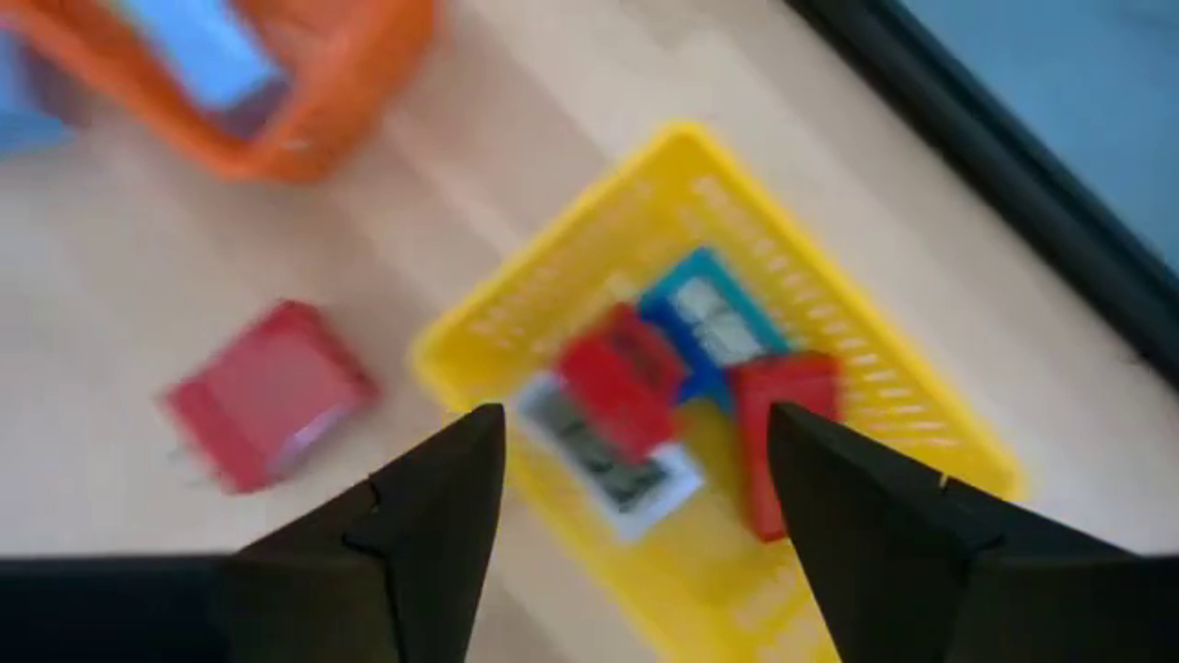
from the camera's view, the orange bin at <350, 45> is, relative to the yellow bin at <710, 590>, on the left.
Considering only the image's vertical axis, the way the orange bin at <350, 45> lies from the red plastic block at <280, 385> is up.
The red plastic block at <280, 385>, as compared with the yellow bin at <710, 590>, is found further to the left in the image.
